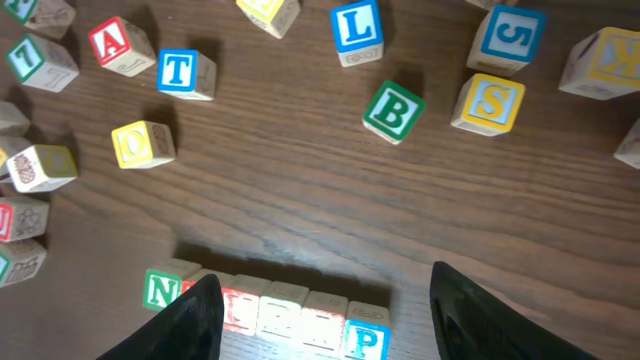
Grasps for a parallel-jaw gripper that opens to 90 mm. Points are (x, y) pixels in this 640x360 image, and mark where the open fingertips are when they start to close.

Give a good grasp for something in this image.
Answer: [[359, 98], [425, 135]]

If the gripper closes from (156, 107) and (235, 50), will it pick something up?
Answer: Yes

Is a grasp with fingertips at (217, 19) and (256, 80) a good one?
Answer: No

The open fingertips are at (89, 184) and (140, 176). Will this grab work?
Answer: No

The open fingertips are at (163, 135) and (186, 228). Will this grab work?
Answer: No

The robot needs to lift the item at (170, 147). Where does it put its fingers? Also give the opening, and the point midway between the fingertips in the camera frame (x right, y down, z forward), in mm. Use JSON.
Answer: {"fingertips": [[139, 110], [164, 186]], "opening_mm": 66, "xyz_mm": [-134, -25, 262]}

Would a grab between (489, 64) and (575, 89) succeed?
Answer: No

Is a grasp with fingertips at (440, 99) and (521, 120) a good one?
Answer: Yes

